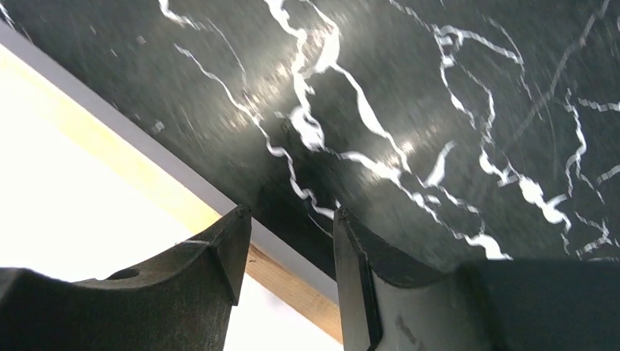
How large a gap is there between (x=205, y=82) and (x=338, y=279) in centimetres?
10.4

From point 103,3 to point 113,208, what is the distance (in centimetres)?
9.6

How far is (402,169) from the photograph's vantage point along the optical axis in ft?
0.534

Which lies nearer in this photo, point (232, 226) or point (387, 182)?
point (232, 226)

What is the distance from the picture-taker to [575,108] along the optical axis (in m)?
0.154

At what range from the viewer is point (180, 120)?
160 millimetres

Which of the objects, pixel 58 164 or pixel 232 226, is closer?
pixel 232 226

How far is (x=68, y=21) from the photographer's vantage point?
15.0cm

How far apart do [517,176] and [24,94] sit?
23.5 centimetres

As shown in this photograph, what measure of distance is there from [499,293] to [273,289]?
15.8cm

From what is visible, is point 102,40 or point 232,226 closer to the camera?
point 232,226

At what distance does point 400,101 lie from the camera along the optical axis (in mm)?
155

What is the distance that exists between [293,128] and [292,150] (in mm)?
10

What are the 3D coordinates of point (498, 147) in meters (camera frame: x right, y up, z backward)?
(0.088, 0.013, -0.159)

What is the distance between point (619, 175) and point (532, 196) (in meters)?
0.040

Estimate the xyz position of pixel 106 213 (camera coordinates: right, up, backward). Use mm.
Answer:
(-103, -19, -172)

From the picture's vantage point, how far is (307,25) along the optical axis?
0.149 metres

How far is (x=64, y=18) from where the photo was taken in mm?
150

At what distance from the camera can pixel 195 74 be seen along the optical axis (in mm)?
155

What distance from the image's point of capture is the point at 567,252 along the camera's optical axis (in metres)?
0.171

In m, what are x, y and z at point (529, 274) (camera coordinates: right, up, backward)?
(0.022, -0.010, -0.034)
